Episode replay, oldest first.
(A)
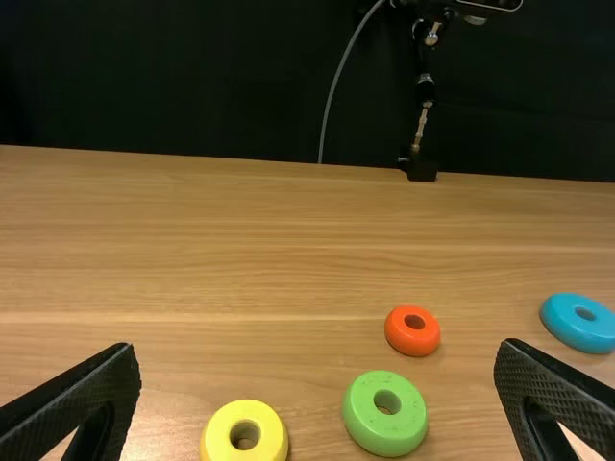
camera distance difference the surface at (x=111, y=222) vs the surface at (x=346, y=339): 4.2 inches
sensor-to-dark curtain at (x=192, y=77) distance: 23.2 inches
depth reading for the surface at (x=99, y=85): 22.8 inches
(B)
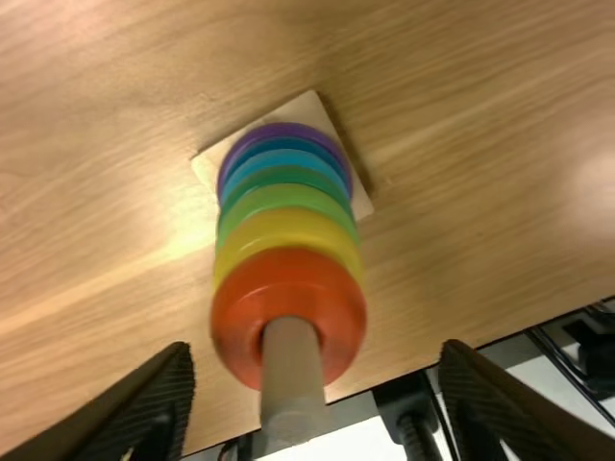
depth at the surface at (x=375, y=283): 11.1 inches
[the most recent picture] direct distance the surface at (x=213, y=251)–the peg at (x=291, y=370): 7.6 inches
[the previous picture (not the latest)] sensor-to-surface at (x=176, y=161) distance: 22.2 inches
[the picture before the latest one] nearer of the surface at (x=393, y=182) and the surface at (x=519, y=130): The surface at (x=393, y=182)
